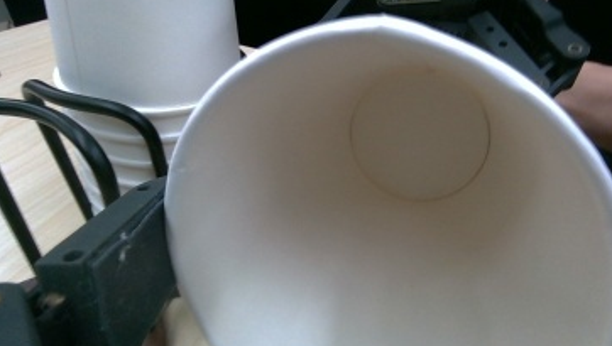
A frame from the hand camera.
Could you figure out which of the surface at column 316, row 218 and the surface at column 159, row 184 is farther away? surface at column 316, row 218
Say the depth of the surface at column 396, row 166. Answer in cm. 12.7
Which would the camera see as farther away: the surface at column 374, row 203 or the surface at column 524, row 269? surface at column 374, row 203
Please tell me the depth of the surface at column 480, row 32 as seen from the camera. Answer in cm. 15.1
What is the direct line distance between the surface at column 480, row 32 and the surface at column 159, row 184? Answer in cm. 14.1
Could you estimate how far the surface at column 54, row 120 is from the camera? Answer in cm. 13.9
